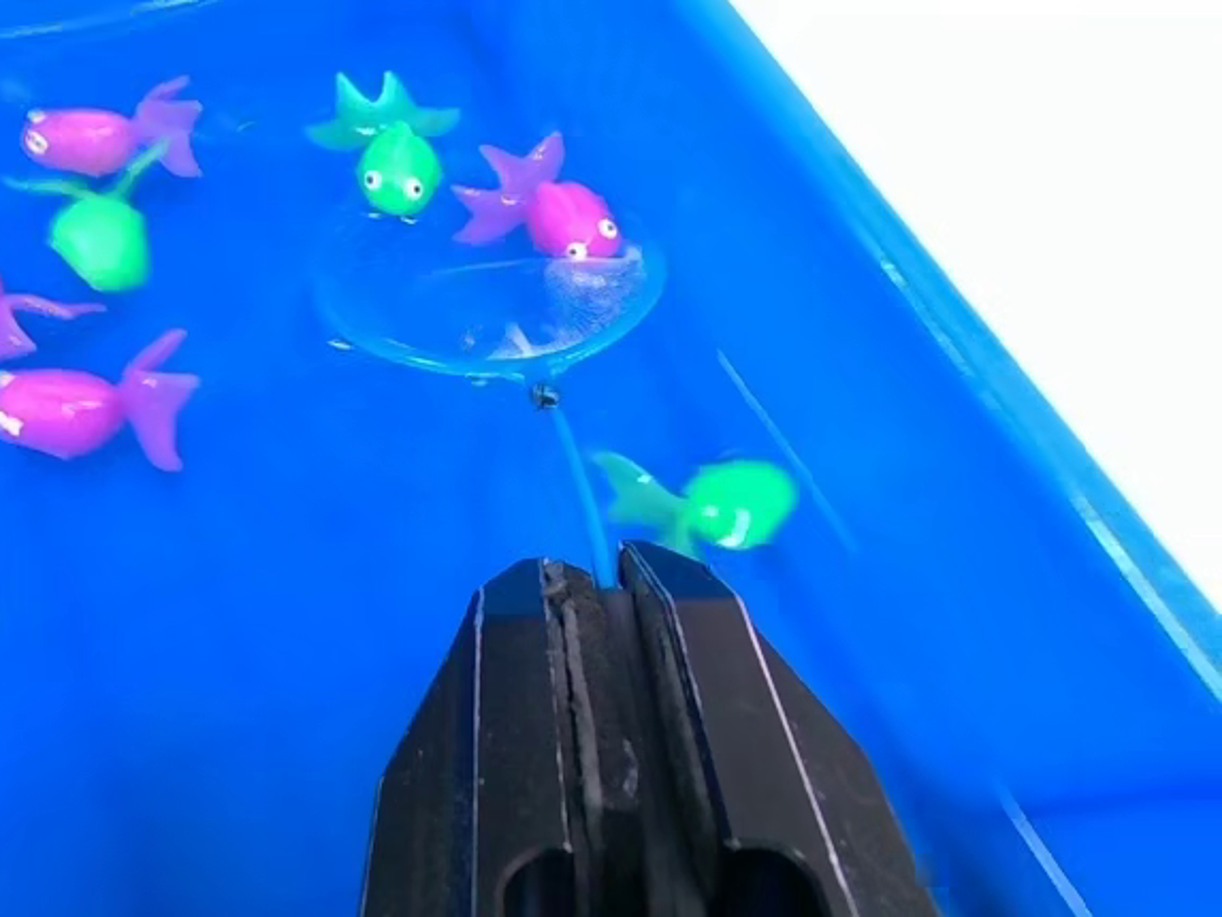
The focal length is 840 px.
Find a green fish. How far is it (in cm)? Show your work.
Location: (736, 506)
Edges: (612, 502), (789, 512)
Span in pixels = sqrt((789 - 612)^2 + (512 - 502)^2) = 177 px
True span ≈ 3.4 cm
Distance = focal length * true span / span in pixels = 840 * 3.4 / 177 = 16.1 cm
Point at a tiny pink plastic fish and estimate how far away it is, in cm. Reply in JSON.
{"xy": [62, 414], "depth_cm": 15.7}
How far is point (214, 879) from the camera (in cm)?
13.5
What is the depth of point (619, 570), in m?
0.091
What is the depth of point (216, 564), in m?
0.161
